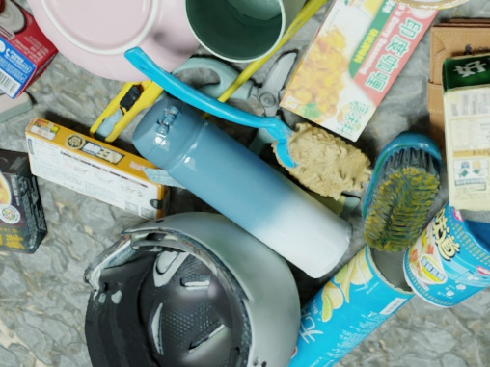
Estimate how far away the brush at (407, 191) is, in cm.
78.7
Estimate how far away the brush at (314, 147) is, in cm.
77.0
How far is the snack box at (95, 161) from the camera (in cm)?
91.6
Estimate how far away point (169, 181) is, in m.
0.85
